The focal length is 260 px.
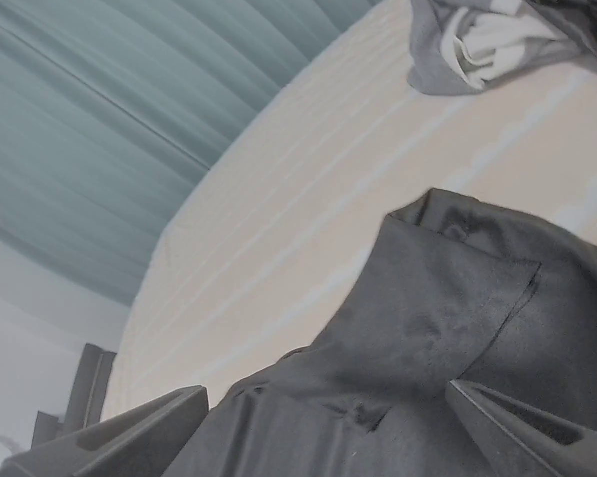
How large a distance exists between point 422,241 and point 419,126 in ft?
0.487

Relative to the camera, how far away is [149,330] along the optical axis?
1.863ft

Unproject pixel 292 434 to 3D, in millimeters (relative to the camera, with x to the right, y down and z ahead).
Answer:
(-6, 130, 146)

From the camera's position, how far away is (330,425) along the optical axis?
13.1 centimetres

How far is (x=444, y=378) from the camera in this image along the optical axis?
4.05 inches

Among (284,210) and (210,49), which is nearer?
(284,210)

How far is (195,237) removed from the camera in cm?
63.0

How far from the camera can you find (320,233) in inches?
9.83

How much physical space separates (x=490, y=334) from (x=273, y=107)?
89.1cm

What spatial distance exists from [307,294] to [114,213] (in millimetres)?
1827

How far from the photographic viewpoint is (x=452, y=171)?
170mm

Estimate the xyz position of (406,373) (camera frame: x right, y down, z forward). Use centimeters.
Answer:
(5.5, 6.9, 11.6)

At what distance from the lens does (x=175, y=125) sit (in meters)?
1.269

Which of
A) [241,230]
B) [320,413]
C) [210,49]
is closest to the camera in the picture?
[320,413]

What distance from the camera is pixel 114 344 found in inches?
74.49

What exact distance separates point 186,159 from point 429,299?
1.535 m

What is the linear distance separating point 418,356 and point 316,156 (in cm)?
29.6

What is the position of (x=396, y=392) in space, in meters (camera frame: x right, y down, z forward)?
(0.050, 0.080, 0.115)

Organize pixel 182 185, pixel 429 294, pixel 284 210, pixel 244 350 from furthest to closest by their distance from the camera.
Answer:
pixel 182 185 → pixel 284 210 → pixel 244 350 → pixel 429 294

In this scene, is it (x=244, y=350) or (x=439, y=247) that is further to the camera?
(x=244, y=350)

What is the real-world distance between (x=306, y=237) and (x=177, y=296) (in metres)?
0.371

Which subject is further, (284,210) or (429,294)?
(284,210)

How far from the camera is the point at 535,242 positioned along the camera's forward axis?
0.095m
